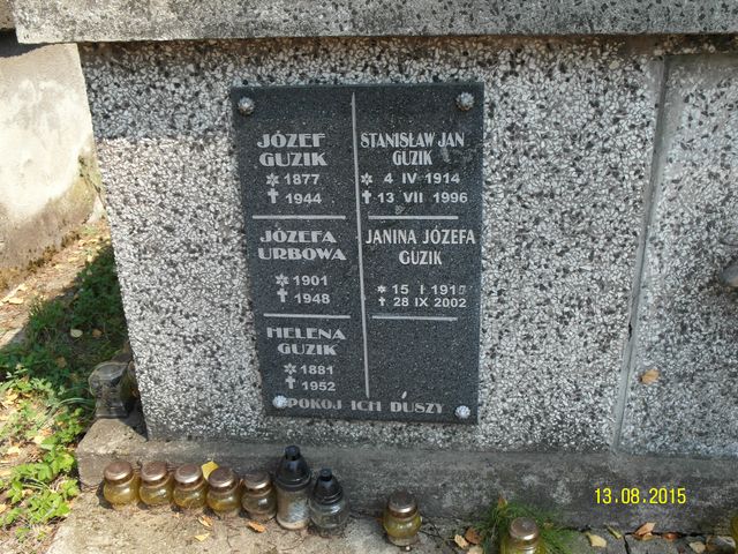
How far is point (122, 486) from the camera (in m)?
1.49
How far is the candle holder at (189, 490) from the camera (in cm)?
152.2
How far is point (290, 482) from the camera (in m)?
1.44
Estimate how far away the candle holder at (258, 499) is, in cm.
149.8
